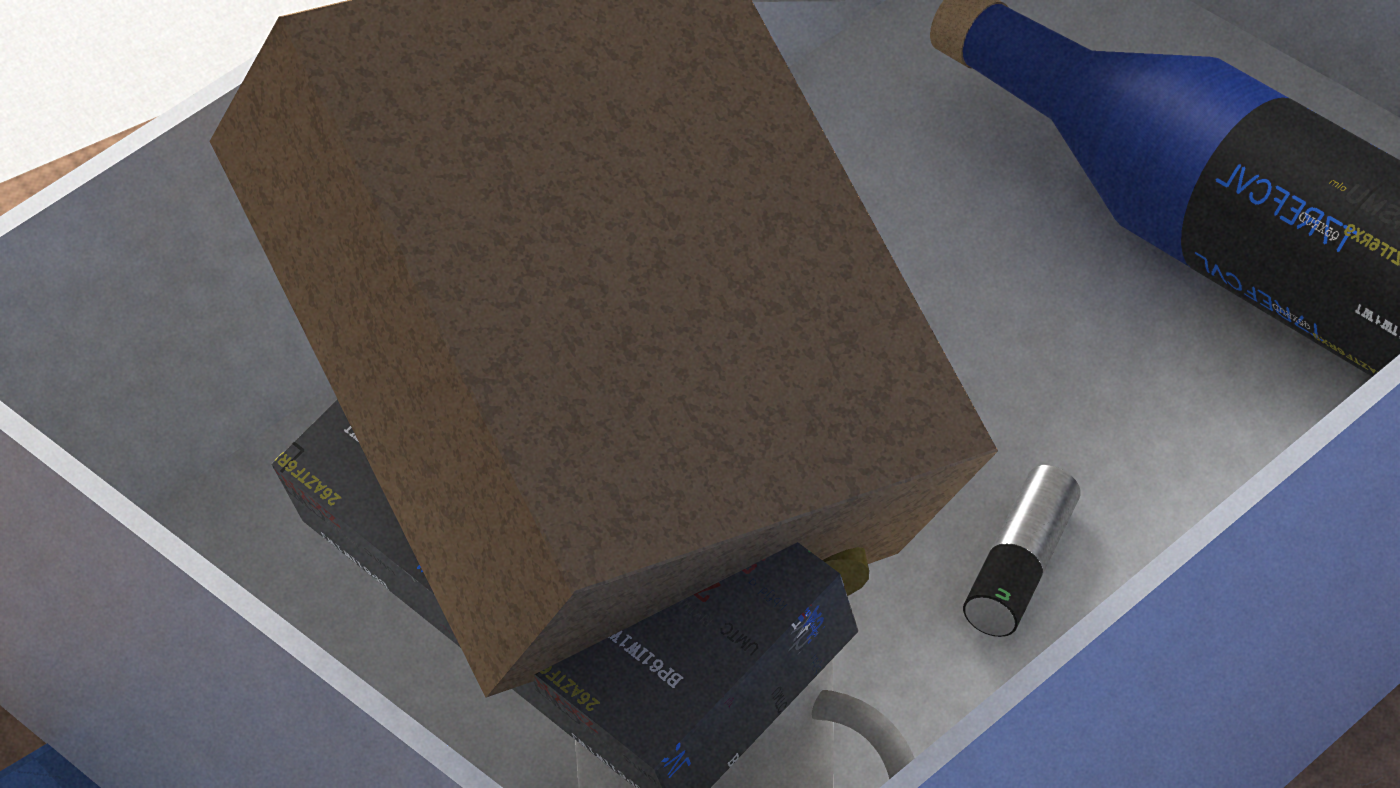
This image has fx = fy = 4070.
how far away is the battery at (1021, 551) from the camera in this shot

~1.47 m

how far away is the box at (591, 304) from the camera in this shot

~1.26 m

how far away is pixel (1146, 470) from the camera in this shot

~1.53 m

